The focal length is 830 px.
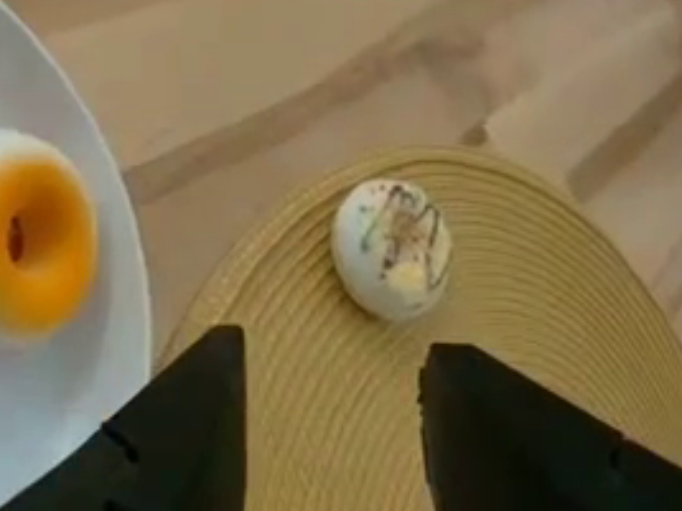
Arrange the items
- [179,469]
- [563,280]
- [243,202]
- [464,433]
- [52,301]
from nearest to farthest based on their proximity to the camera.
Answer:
[179,469]
[464,433]
[52,301]
[243,202]
[563,280]

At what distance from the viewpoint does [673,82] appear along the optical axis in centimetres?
53.0

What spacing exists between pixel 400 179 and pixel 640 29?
280 millimetres

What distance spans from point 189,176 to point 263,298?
4.4 centimetres

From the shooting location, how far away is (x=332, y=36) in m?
0.313

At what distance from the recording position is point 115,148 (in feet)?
0.767

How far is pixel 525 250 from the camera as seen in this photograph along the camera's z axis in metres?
0.365

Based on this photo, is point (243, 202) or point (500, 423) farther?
point (243, 202)

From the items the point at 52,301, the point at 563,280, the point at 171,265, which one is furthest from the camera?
the point at 563,280

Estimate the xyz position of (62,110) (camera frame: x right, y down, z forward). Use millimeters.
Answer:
(-71, -37, 202)

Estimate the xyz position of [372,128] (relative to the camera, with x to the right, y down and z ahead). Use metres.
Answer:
(0.011, -0.049, 0.317)

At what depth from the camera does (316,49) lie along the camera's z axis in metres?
0.306

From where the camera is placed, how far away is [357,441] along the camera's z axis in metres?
0.271

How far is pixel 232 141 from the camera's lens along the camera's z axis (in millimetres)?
266

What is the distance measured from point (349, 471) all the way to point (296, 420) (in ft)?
0.087

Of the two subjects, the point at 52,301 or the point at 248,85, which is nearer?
the point at 52,301

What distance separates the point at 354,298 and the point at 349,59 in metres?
0.098

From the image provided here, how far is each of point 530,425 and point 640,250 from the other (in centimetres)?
38.8

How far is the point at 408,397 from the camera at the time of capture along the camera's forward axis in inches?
11.50

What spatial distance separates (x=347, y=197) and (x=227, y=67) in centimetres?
6.0

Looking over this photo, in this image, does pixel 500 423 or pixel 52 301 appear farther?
pixel 52 301

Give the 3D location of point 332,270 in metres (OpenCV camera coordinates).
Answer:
(-0.004, 0.005, 0.282)

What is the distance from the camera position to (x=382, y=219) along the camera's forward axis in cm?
27.6
